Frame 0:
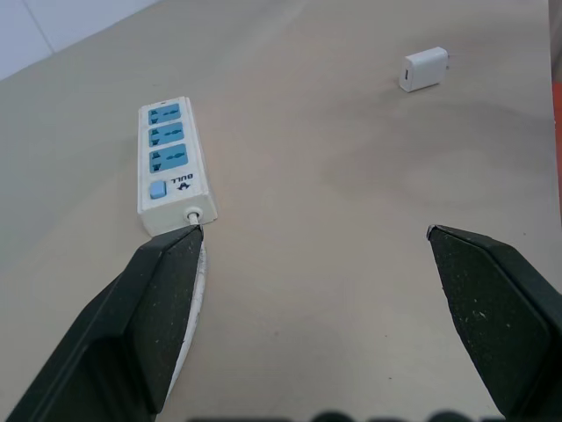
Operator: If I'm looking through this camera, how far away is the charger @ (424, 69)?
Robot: 36.2 centimetres
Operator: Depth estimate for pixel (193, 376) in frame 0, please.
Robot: 19.0 centimetres
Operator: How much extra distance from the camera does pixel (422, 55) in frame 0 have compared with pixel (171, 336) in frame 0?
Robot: 28.2 centimetres
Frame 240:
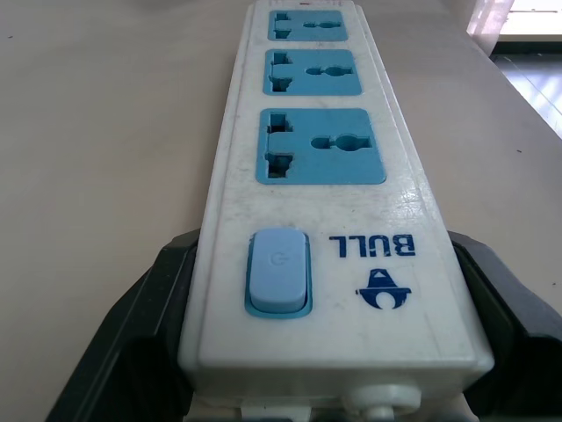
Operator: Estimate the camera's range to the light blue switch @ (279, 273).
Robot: 6.6 centimetres
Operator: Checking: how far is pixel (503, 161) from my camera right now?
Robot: 14.1 centimetres
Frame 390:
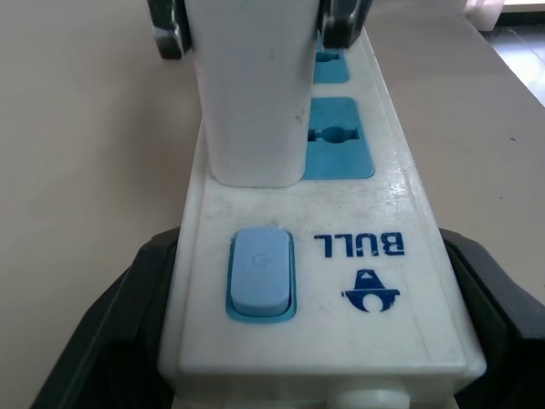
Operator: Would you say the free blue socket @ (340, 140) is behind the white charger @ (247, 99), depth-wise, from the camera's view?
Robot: Yes
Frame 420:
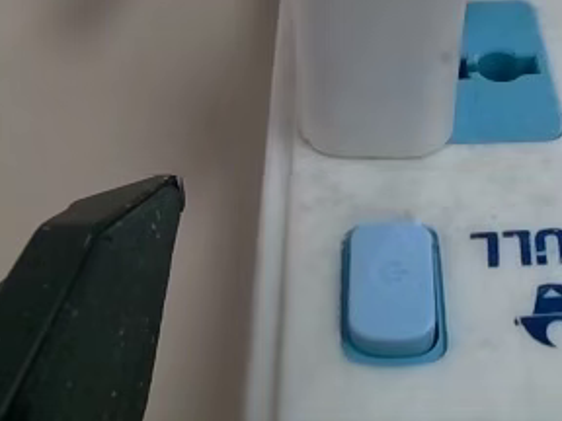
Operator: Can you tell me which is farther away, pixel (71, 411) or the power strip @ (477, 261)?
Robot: The power strip @ (477, 261)
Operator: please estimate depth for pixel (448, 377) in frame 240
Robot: 6.1 centimetres
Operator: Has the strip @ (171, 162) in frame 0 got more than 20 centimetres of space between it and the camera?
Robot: Yes
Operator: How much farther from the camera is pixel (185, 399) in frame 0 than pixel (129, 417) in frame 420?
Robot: 9.3 centimetres
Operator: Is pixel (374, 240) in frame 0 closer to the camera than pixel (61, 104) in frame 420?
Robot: No
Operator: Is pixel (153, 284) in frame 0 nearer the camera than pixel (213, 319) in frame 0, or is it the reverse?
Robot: Pixel (153, 284) in frame 0
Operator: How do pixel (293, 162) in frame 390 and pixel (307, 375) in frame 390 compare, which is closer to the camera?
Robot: Pixel (307, 375) in frame 390
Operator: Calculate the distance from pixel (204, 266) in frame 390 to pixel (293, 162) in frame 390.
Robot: 3.0 centimetres
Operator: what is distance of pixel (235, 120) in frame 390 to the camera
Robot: 7.1 centimetres
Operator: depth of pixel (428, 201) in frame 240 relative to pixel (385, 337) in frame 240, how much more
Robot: 2.1 centimetres
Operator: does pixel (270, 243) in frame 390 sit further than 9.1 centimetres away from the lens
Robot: No
